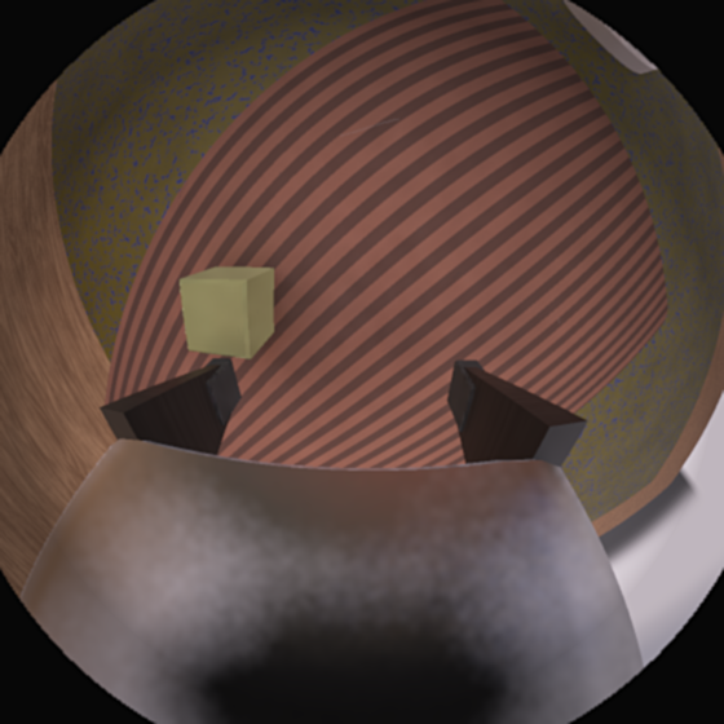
The spot at (485,343) or the cube near (228,310), farther from camera? Answer: The spot at (485,343).
need distance the cube near (228,310) to the spot at (242,376)
Answer in millimeters. Answer: 61 millimetres.
What's the depth of the spot at (177,177) in this frame (millimeters)? Answer: 84 millimetres.
Which one is closer to the lens, the spot at (242,376) or the spot at (476,128), in this image? Answer: The spot at (476,128).
Based on this photo, what's the distance between the spot at (344,351) and the spot at (269,308) (millimeters)? Answer: 42 millimetres.
